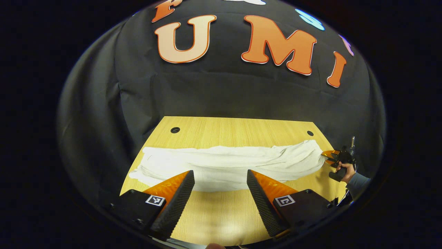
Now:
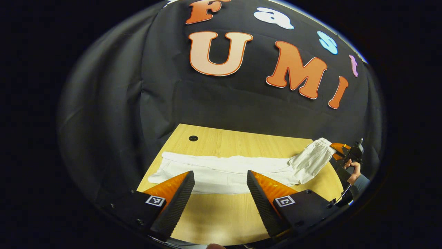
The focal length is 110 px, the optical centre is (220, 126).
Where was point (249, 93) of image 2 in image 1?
[226, 75]
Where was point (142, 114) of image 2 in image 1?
[126, 113]
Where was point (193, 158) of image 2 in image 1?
[172, 151]
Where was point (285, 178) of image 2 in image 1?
[276, 170]
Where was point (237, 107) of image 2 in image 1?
[217, 92]
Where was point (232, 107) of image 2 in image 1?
[210, 92]
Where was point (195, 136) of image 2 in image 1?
[178, 127]
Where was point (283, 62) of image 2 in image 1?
[258, 35]
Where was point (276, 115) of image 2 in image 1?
[263, 97]
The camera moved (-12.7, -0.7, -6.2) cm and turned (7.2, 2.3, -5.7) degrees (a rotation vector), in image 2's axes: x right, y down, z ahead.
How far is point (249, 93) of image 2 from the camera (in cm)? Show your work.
Match in image 1: (226, 75)
Lens distortion: too large to triangulate
Depth ~ 56.8 cm
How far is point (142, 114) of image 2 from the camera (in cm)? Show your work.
Match in image 1: (126, 113)
Lens distortion: too large to triangulate
Depth ~ 55.2 cm
